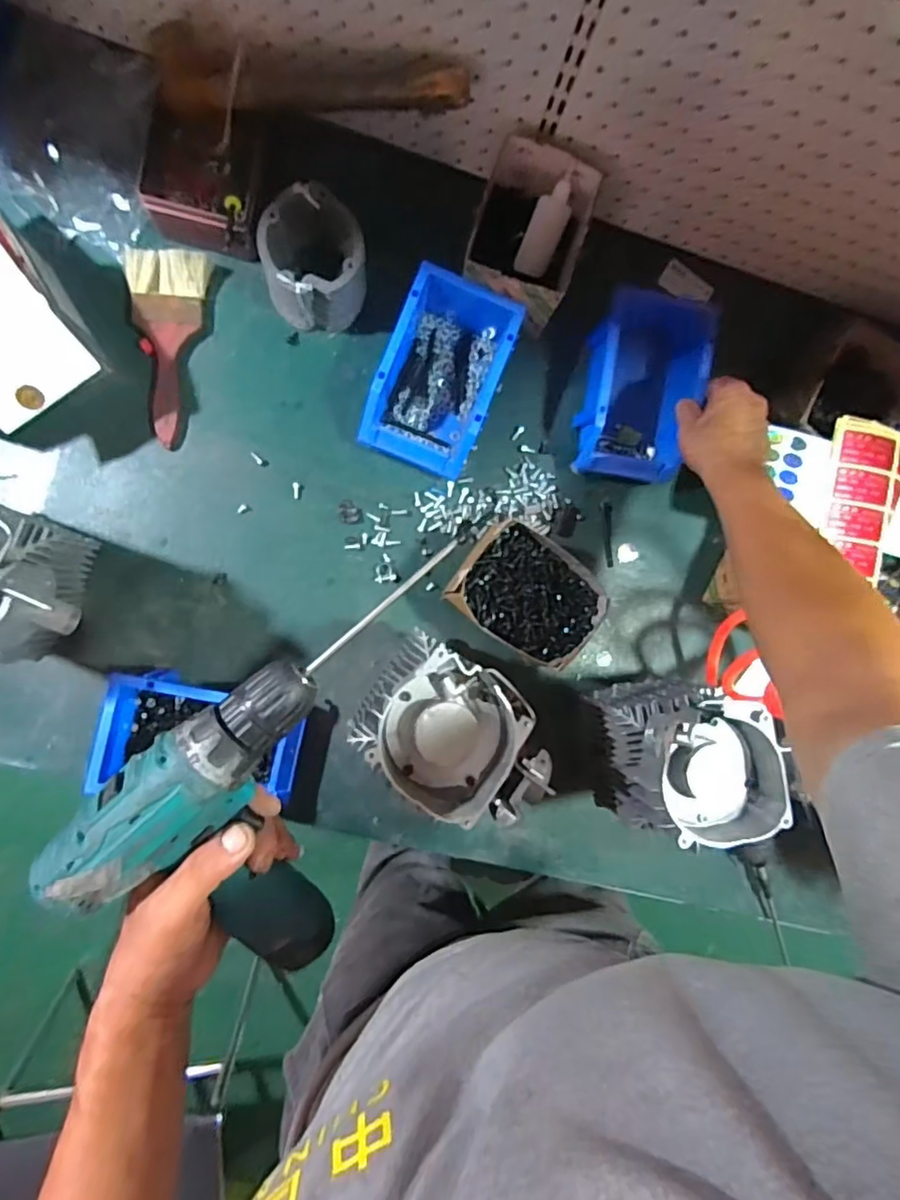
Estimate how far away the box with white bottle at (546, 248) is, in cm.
61.7
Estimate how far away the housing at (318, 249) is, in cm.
60.6
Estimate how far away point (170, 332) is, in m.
0.600
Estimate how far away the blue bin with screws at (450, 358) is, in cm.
61.8
